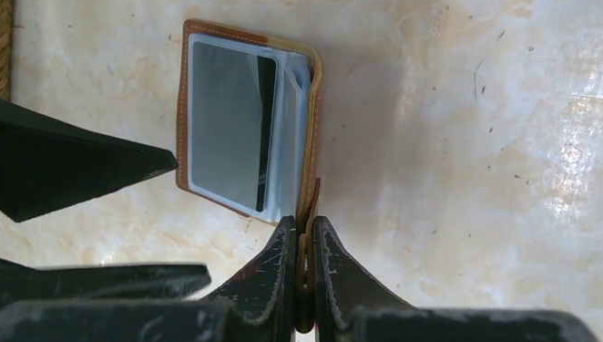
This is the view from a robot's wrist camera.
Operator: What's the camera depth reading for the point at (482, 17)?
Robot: I'd estimate 164 millimeters.
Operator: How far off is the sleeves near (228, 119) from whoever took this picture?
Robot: I'd say 219 millimeters.
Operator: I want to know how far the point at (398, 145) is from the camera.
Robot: It's 195 millimeters away.
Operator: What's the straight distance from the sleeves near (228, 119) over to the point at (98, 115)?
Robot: Straight line: 110 millimeters.
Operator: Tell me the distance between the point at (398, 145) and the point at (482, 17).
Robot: I'd say 68 millimeters.
